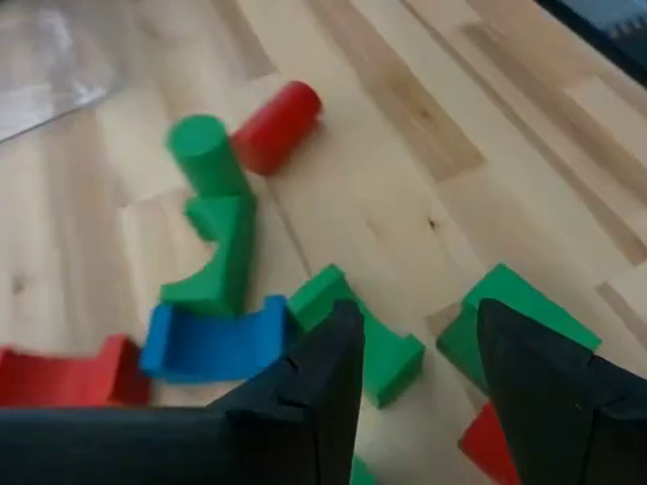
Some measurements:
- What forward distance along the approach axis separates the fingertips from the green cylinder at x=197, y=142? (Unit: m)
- 0.119 meters.
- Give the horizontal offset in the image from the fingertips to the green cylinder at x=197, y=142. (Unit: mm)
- Left by 99 millimeters.
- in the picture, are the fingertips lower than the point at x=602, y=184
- Yes.
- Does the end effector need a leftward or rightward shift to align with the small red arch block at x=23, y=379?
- Left.
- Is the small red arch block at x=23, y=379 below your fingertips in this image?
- Yes.
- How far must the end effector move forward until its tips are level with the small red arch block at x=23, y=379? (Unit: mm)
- 63 millimeters.
